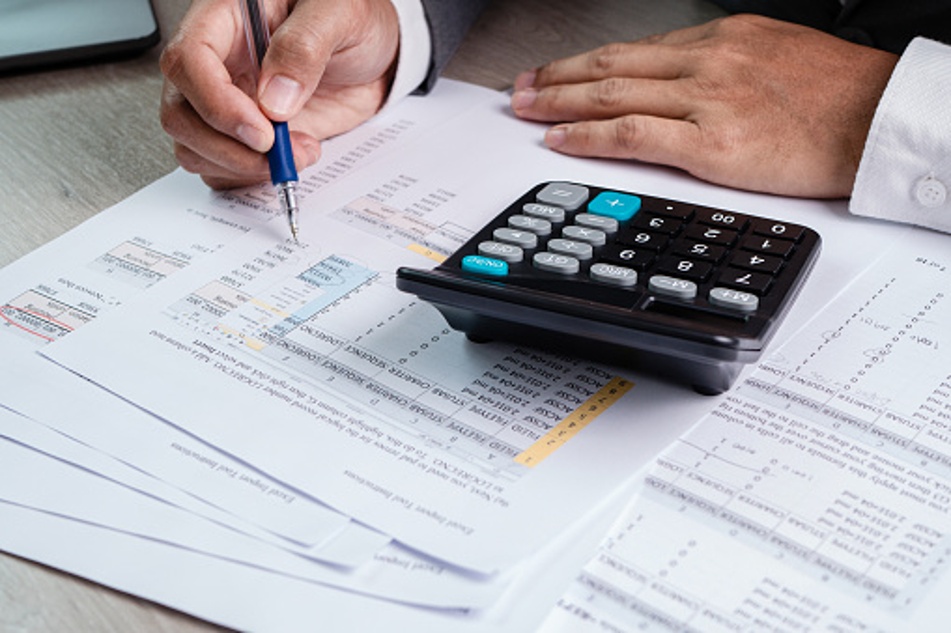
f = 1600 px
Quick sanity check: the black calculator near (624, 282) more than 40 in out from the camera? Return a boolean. false
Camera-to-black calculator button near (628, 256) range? Around 22.9 in.
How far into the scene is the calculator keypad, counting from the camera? 23.2 in, roughly.
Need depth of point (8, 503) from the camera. About 21.3 in.
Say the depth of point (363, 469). Somewhere near 21.3 in.
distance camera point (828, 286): About 24.6 in from the camera.
